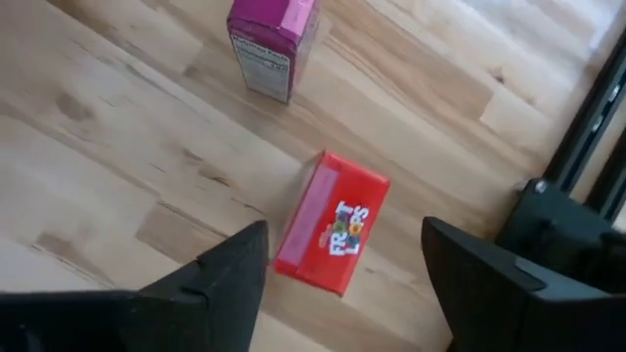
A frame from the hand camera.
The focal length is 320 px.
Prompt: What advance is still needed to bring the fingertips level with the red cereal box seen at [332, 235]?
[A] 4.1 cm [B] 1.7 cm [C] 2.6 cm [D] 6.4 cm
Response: D

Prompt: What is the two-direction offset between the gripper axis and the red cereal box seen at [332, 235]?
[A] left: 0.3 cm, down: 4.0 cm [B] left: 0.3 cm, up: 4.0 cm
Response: A

